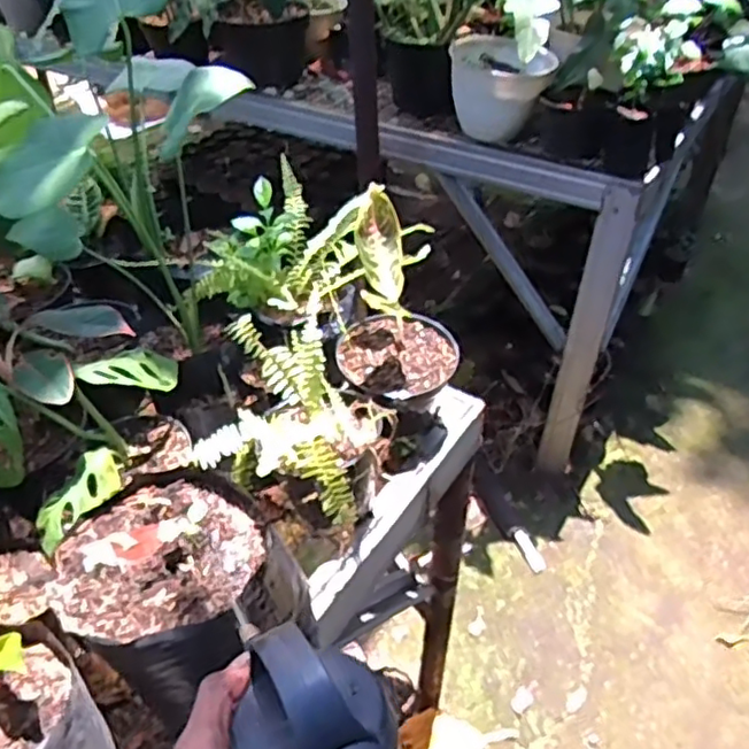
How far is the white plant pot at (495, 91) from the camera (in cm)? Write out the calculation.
Edges: (451, 64), (559, 64)
Actual span ~ 21.2 cm
Span in the image = 559 - 451 = 108 px
Focal length ~ 690 px
Distance = focal length * actual span / span in the image = 690 * 21.2 / 108 = 135.4 cm
